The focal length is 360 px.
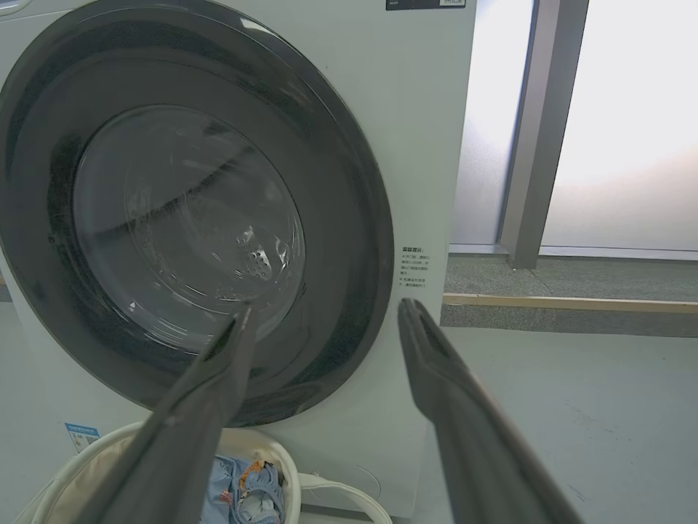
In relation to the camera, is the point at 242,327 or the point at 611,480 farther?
the point at 611,480

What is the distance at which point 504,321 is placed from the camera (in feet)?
3.709

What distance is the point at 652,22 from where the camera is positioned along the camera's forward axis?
107.2 cm

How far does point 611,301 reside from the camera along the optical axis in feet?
3.542

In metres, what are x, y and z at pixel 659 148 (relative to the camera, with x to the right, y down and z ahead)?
(1.029, -0.378, 1.208)

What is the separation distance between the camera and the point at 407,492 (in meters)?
0.528

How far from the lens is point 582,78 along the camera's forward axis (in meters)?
1.148

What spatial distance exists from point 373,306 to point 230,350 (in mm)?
291

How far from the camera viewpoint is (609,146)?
1.220 metres

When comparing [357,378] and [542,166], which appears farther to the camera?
[542,166]

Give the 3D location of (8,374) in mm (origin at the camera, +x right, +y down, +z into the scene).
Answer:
(-936, 310, 896)

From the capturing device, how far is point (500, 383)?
903mm

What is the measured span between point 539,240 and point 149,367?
123.3 centimetres

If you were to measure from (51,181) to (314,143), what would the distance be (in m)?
0.328

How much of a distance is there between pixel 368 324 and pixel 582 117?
1224 millimetres

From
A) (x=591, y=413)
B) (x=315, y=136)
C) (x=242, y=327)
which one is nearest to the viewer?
(x=242, y=327)

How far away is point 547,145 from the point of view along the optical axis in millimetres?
1150

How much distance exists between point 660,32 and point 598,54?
184mm

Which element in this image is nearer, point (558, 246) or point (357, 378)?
point (357, 378)

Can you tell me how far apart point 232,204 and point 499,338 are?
94.5cm

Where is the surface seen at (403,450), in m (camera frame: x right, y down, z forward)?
(0.074, 0.261, 0.498)

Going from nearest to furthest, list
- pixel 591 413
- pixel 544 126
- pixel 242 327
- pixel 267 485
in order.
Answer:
1. pixel 242 327
2. pixel 267 485
3. pixel 591 413
4. pixel 544 126

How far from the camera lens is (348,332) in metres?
0.390
